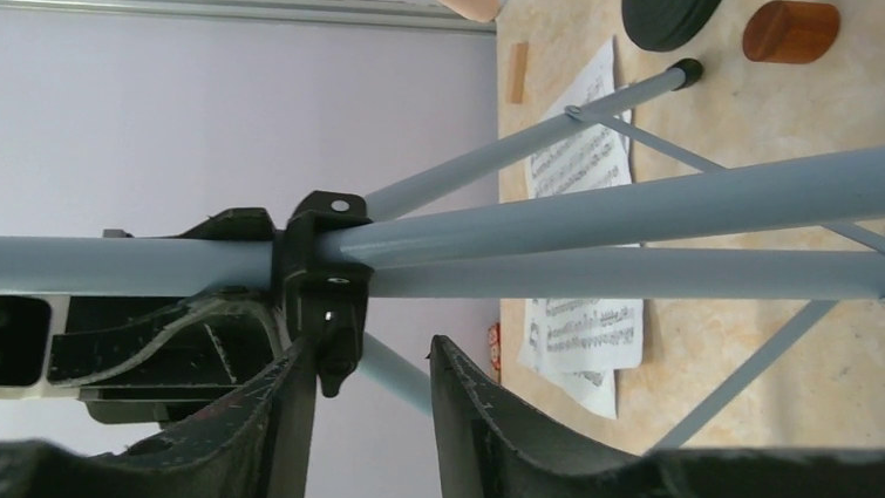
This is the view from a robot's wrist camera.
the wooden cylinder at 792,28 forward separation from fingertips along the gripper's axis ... 17.7 cm.
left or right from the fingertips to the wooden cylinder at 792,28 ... Right.
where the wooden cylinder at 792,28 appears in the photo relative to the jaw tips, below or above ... Above.
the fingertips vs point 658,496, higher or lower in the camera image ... Higher.
